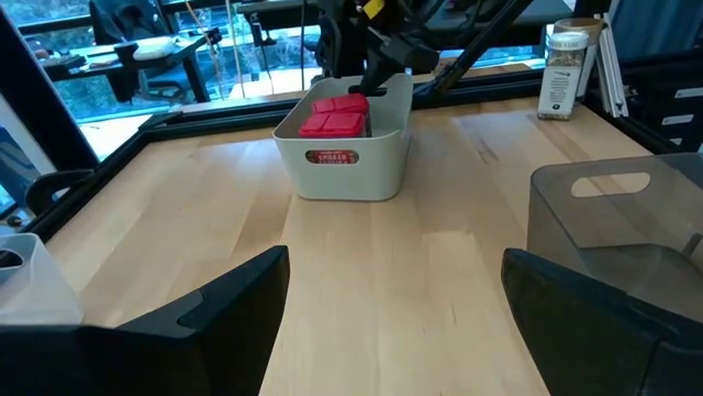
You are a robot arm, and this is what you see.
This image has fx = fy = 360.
Determine the additional camera distance of the spot at pixel (14, 140) over the spot at pixel (140, 263). (Unit: cm) Leave out the unit. 73.6
How far would I have to move to get from the spot at pixel (26, 180) to the spot at pixel (92, 19) in a straight line in cm? Leave out the unit. 123.1
Checking: how far is the spot at pixel (556, 47) from my camera right now in cm? Leave out the unit. 45.0
Order the spot at pixel (512, 298) and the spot at pixel (92, 19) by distance to the camera: which is closest? spot at pixel (512, 298)
What's the depth of the spot at pixel (26, 180) in this frame in cm? Leave out the unit. 216.5
